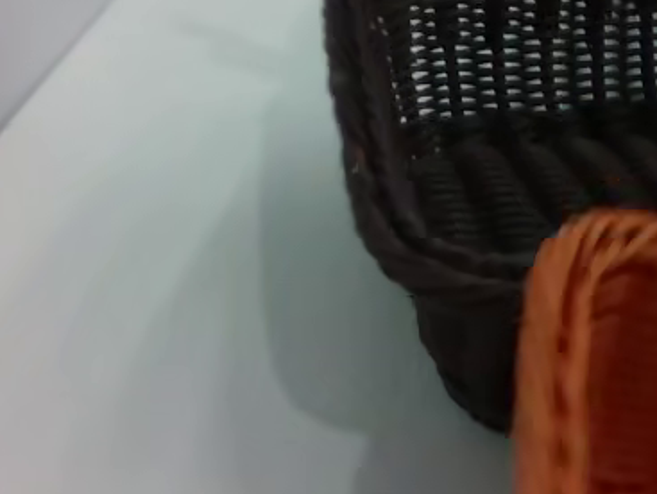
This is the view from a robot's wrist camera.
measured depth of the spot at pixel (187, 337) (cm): 49.7
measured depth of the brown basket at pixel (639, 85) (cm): 59.6
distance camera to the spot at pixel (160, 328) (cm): 50.1
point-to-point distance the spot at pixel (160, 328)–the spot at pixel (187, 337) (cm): 1.4
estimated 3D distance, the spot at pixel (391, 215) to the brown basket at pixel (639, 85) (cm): 25.3
